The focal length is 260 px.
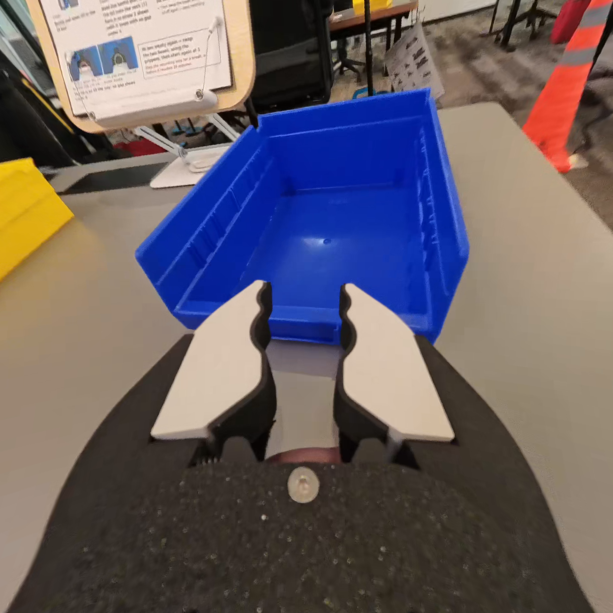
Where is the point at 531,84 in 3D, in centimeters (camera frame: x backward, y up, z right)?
(-214.4, 185.1, 187.8)

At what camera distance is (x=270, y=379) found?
0.08 metres

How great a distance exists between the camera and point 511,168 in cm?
33.8

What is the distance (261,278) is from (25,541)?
0.27 m

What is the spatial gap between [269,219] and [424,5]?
631.8 centimetres

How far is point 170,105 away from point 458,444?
0.50 metres

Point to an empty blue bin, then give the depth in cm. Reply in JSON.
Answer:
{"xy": [331, 205], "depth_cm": 36.3}

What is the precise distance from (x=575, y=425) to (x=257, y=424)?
20.2 centimetres

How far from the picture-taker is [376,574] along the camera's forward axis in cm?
3.9

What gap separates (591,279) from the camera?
0.22 metres

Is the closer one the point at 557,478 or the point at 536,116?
the point at 557,478

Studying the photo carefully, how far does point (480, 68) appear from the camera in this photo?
264.8 centimetres

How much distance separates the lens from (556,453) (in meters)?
0.15

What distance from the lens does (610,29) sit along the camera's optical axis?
1.60 meters

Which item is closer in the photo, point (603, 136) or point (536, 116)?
point (536, 116)

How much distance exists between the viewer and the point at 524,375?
0.593 feet

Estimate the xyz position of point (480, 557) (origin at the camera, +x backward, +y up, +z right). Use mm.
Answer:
(-41, -40, 28)

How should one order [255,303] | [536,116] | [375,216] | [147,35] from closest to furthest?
[255,303] < [375,216] < [147,35] < [536,116]
